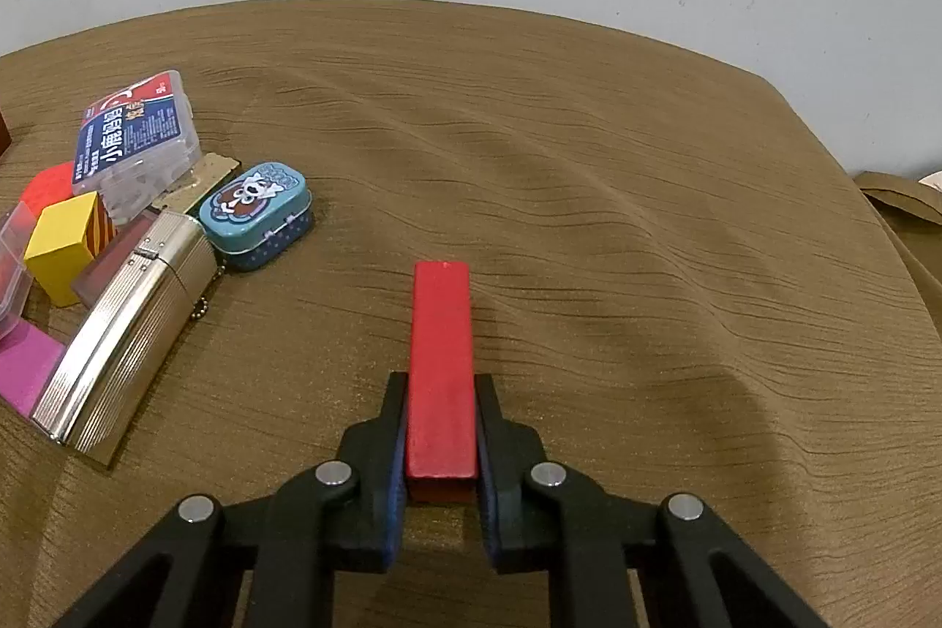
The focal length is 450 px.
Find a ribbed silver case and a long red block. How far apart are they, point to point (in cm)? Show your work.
Ribbed silver case: pixel (130, 324), depth ≈ 11.1 cm
Long red block: pixel (441, 360), depth ≈ 10.9 cm
Offset in the image plane ≈ 9.3 cm
Depth offset = 11.1 - 10.9 = 0.2 cm
Straight-line distance = √(offset in the image plane² + depth offset²) = √(9.3² + 0.2²) = 9.3 cm
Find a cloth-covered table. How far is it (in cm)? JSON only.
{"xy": [592, 170], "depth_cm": 19.8}
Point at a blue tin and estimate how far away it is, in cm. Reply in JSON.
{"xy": [259, 212], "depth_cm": 14.6}
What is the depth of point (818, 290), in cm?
15.9
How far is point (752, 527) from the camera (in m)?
0.094
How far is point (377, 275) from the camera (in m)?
0.154
